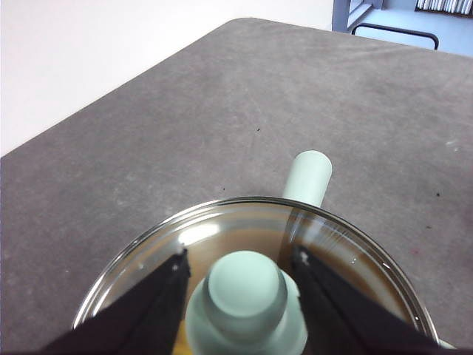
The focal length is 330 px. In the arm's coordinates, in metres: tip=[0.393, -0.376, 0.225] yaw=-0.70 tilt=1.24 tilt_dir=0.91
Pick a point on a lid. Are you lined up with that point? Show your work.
Lid: at (217, 228)
Going straight down, the gripper lands at: (245, 265)
Offset right in the image ~ -0.022 m
Offset up in the image ~ 0.062 m
Image right, in the arm's axes = (cos(yaw), sin(yaw)) = (cos(-0.70), sin(-0.70)) = (0.765, -0.644)
Image up, in the arm's axes = (-sin(yaw), cos(yaw)) = (0.644, 0.765)
Move = offset right * image right + offset up * image up = -0.022 * (0.765, -0.644) + 0.062 * (0.644, 0.765) = (0.023, 0.062) m
New position = tip + move = (0.393, -0.376) + (0.023, 0.062) = (0.416, -0.314) m
Distance to move = sqrt(0.023**2 + 0.062**2) = 0.066 m
Lined up (within 0.02 m)? 0.066 >= 0.02, so no
